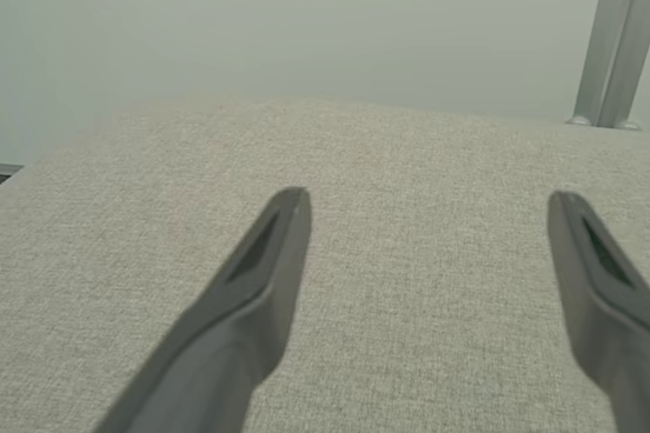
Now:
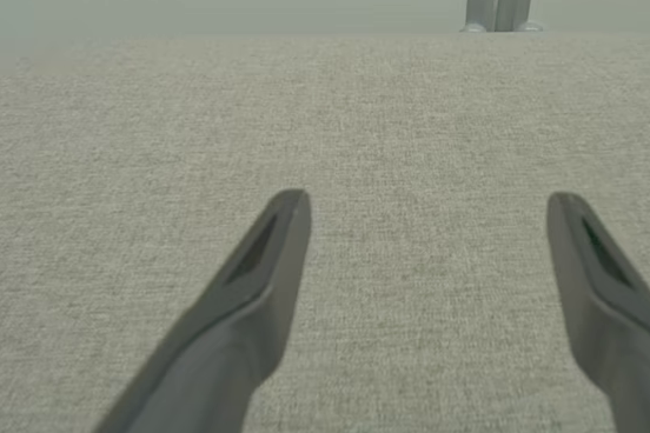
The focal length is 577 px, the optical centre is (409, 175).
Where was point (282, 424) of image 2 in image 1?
[482, 350]
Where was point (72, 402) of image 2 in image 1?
[355, 320]
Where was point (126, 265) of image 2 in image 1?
[373, 250]
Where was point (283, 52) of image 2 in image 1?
[451, 124]
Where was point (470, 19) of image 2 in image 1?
[577, 111]
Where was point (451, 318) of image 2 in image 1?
hidden
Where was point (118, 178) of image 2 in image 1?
[356, 196]
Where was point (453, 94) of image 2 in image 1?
[582, 171]
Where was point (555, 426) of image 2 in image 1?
out of view
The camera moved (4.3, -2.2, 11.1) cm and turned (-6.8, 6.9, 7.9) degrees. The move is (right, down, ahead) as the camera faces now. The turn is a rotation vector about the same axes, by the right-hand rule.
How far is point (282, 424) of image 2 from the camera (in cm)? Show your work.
Match in image 1: (482, 350)
Lens distortion: small
Corrected for the turn = (482, 350) rotated by (6.8, -6.9, -7.9) degrees = (429, 270)
Shift in y = 270 - 424 = -154 px
Pixels from centre = 270 - 175 = 95 px
Depth = (focal length × move down - pixels from centre × move ahead) / shift = (577 × (-2.2) - 95 × 11.1) / (-154) = (-1269.4 - 1054.5) / (-154) = -2323.9 / (-154) = 15.1 cm
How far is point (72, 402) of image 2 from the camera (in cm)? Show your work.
Match in image 1: (355, 320)
Lens distortion: small
Corrected for the turn = (355, 320) rotated by (6.8, -6.9, -7.9) degrees = (302, 262)
Shift in x = 302 - 72 = 230 px
Pixels from centre = 302 - 409 = -107 px
Depth = (focal length × move right - pixels from centre × move ahead) / shift = (577 × 4.3 - (-107) × 11.1) / 230 = (2481.1 - (-1187.7)) / 230 = 3668.8 / 230 = 16.0 cm
